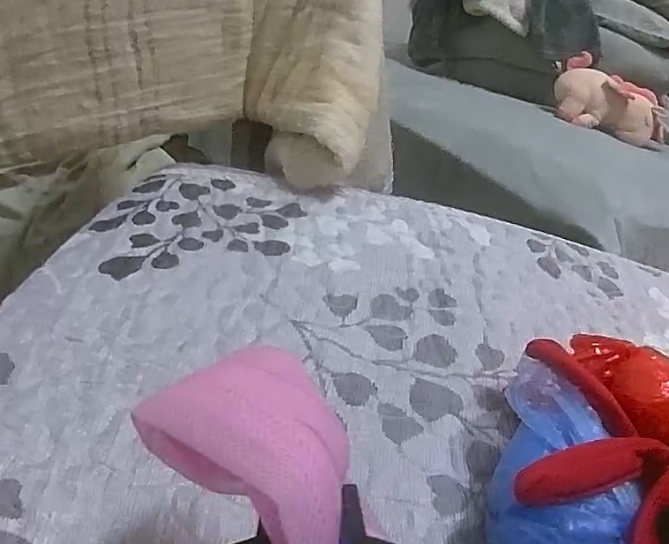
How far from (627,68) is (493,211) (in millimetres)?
870

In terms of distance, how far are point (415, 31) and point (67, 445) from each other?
4.964 ft

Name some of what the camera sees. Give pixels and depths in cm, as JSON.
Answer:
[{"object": "grey floral bedspread", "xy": [150, 327], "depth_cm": 27.8}, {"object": "red cloth", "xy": [652, 468], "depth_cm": 18.1}, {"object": "pink face mask", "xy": [256, 442], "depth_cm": 9.8}]

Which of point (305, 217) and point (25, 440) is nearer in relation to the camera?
point (25, 440)

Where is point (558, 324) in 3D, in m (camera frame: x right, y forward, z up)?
(0.150, 0.340, -0.031)

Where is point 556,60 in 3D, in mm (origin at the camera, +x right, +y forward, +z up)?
(576, 1258, 572)

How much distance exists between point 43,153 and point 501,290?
0.377 meters

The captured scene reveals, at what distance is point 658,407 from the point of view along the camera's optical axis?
0.691ft

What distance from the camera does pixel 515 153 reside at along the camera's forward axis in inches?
31.96

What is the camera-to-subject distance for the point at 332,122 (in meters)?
0.412

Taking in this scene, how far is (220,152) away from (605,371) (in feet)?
1.319

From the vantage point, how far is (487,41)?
1.370m

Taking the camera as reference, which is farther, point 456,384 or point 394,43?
point 394,43

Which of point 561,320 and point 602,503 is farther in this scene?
point 561,320

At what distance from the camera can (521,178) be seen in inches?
30.23

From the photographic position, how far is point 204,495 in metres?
0.196

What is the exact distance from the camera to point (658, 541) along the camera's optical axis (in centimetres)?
15.5

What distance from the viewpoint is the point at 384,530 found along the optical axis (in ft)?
0.638
